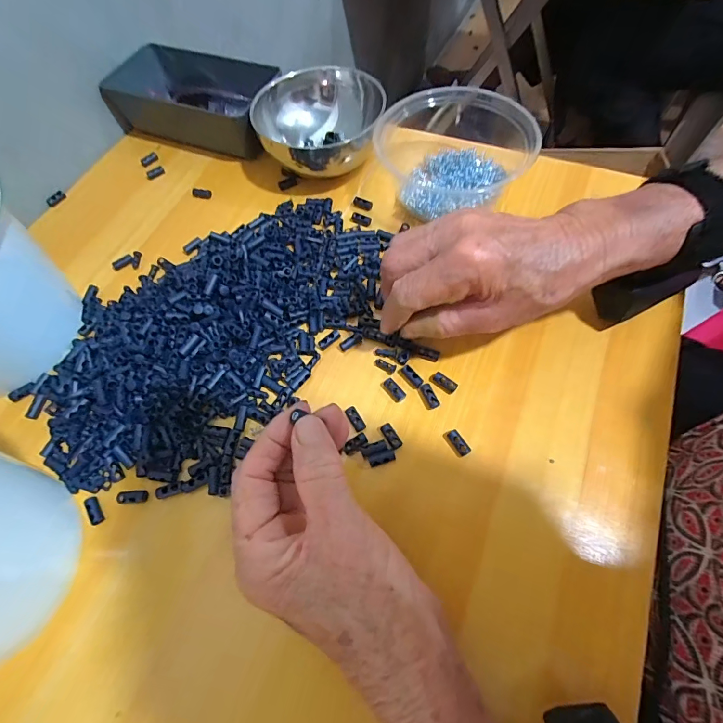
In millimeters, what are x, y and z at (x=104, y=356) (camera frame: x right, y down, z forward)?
(-195, -4, 291)

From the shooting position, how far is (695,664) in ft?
0.729

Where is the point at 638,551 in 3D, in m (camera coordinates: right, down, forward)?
(0.169, 0.117, 0.236)

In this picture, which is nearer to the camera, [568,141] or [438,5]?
[568,141]

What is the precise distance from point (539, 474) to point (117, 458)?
0.292 m

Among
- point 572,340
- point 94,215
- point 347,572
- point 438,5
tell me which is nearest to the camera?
point 347,572

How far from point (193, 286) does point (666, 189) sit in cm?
33.3

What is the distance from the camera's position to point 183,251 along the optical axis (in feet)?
1.191

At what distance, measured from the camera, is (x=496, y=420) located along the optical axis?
0.275 meters

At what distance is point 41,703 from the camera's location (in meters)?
0.219

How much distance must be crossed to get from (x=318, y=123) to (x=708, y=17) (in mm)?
661

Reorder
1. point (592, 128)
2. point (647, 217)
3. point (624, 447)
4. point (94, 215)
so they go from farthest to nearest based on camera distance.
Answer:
point (592, 128) > point (94, 215) > point (624, 447) > point (647, 217)

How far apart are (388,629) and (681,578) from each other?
0.216 meters

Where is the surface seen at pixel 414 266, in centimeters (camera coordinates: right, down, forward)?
(3.2, -5.9, 23.7)

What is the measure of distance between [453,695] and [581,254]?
223 mm

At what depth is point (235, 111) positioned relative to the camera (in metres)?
0.444

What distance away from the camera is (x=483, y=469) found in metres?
0.258

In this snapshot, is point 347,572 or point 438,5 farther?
point 438,5

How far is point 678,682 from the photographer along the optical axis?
0.227 meters

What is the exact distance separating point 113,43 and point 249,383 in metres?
0.493

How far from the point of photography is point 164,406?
0.276 metres

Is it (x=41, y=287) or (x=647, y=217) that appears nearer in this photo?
(x=647, y=217)

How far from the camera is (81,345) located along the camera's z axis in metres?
0.303
